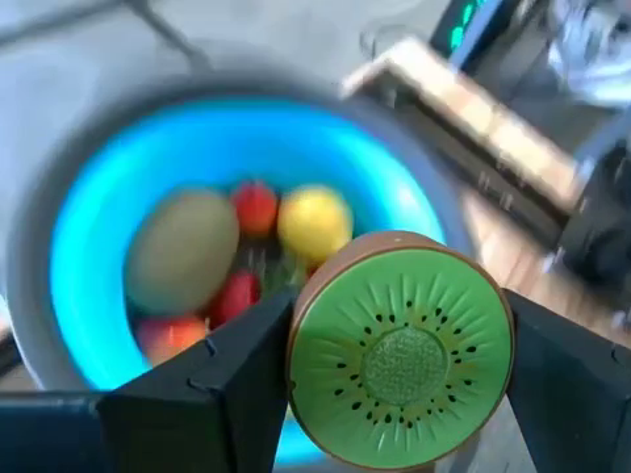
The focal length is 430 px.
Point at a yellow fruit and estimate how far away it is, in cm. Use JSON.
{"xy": [314, 218], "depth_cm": 24.2}
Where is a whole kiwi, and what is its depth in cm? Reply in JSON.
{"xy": [183, 246], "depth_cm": 20.2}
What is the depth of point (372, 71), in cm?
57.4
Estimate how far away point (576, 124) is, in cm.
201.6
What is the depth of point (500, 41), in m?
2.072
